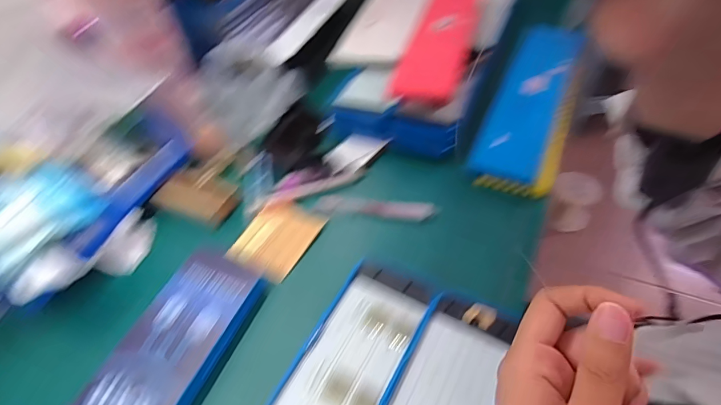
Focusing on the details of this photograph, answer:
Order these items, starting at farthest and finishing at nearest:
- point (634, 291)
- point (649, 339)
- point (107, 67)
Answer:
point (634, 291)
point (107, 67)
point (649, 339)

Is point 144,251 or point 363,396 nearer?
point 363,396

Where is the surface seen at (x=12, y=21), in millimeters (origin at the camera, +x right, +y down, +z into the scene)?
(-386, -201, 478)

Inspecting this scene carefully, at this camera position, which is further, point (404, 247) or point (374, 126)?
point (374, 126)

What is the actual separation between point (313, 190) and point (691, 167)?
1.212 feet

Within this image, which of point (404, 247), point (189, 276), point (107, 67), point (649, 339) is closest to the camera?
point (649, 339)

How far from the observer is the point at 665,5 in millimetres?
183

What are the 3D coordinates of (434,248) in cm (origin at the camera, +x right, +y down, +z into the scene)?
(8.4, 5.3, 46.9)

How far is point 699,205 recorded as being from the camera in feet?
0.952

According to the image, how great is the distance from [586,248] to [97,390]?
4.692ft

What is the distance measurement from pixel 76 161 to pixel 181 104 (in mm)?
155

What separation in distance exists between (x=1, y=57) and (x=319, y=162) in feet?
1.188

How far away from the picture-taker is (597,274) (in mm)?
1397

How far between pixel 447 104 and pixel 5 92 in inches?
19.74

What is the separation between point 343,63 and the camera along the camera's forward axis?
62.0 cm

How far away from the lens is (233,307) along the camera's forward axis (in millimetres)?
409

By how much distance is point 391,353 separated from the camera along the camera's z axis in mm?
374

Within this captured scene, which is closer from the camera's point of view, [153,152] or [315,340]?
[315,340]

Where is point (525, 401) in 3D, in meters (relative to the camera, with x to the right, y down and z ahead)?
(0.075, 0.091, 0.184)

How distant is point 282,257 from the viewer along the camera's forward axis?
1.520 ft

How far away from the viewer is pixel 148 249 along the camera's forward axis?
49.6 cm

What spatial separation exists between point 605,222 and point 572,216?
0.363 ft

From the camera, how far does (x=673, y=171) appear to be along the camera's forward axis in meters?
0.260
